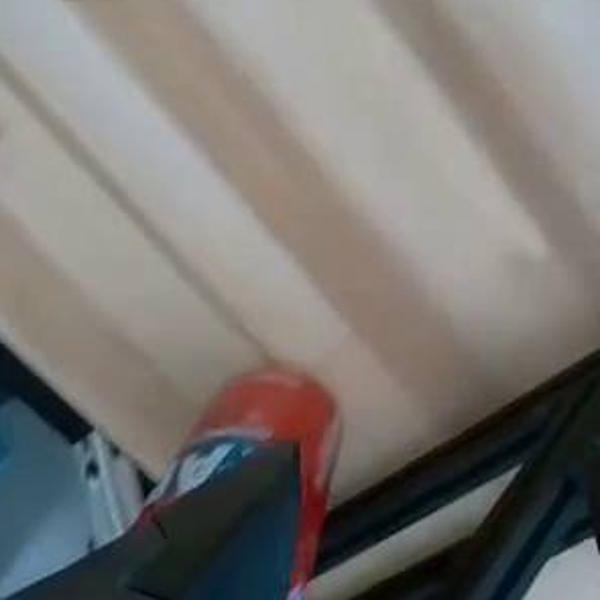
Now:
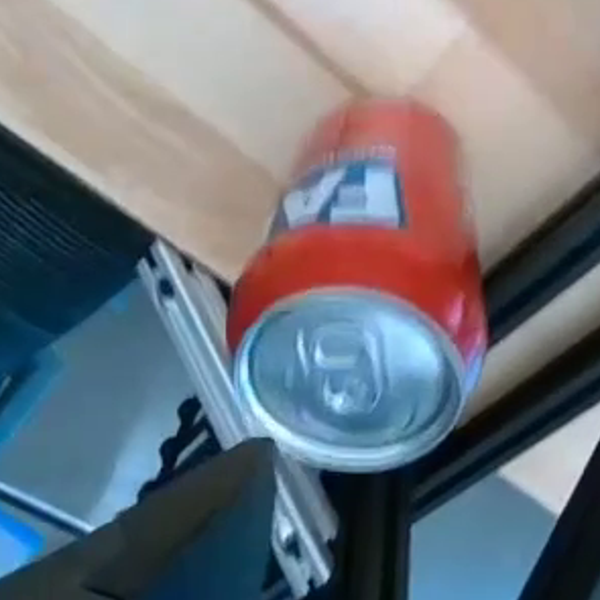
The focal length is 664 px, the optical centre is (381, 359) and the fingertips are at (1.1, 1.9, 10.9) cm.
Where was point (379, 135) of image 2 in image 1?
[266, 416]
